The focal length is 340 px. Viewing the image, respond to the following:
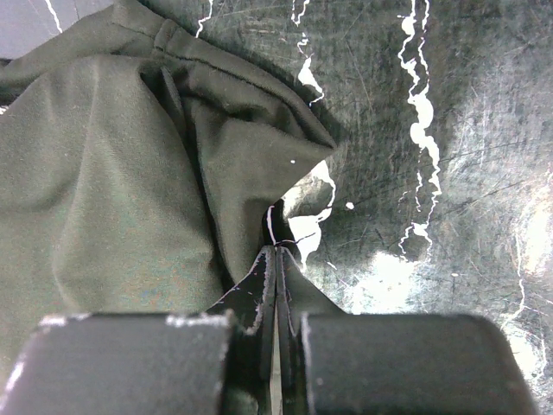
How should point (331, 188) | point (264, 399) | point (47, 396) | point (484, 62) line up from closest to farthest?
point (47, 396)
point (264, 399)
point (484, 62)
point (331, 188)

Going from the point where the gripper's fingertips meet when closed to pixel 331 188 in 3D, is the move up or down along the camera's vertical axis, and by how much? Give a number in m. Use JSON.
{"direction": "up", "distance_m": 0.028}

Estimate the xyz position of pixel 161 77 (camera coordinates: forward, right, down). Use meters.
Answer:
(0.122, -0.043, -0.048)

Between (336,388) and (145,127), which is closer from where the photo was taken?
(336,388)

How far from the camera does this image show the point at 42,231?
0.525 ft

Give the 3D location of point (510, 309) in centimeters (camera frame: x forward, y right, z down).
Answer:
(13.4, 9.2, 4.0)

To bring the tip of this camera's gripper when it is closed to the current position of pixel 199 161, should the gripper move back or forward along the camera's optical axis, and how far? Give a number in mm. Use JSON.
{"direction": "back", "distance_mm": 18}

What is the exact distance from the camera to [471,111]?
0.361ft

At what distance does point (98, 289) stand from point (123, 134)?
79 mm

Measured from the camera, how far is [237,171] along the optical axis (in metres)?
0.13

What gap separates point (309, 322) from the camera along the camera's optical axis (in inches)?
1.35

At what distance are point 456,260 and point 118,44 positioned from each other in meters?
0.15

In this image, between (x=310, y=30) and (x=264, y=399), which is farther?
(x=310, y=30)

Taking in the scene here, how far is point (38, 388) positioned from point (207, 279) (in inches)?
4.48

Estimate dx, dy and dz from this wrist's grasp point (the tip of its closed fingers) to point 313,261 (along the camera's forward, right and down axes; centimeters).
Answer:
(0.0, 1.6, 0.3)

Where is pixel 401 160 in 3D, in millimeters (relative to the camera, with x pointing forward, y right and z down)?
(122, 44, -18)

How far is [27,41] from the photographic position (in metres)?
0.14

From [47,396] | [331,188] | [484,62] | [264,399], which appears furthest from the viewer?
[331,188]

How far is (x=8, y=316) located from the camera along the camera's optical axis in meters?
0.19

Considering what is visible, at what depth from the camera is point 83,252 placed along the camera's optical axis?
0.14 meters

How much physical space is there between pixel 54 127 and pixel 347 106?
0.11 m

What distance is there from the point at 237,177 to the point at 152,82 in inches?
1.78

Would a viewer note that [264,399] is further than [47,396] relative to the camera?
Yes

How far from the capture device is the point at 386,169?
0.12 metres

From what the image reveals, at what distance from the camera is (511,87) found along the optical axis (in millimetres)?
104

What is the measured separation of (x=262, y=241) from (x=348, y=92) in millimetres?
70

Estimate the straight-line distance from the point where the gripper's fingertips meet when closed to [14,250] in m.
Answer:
0.13
